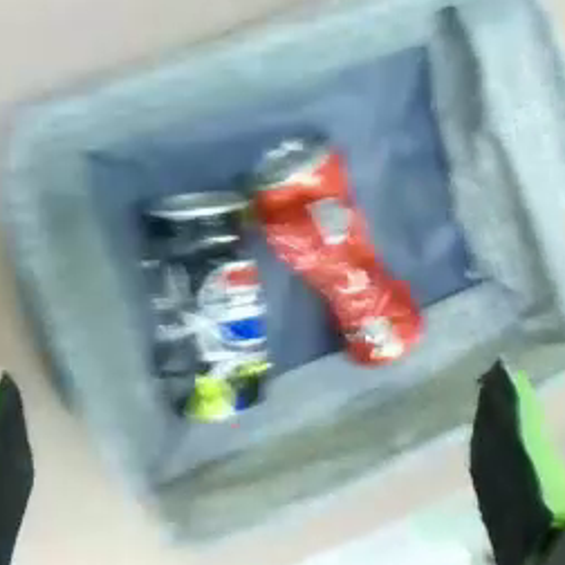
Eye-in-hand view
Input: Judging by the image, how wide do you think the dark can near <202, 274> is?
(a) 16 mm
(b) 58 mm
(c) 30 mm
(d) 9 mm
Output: b
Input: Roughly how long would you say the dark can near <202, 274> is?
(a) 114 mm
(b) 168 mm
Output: a
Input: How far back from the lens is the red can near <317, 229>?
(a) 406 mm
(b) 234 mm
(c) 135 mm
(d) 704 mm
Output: a
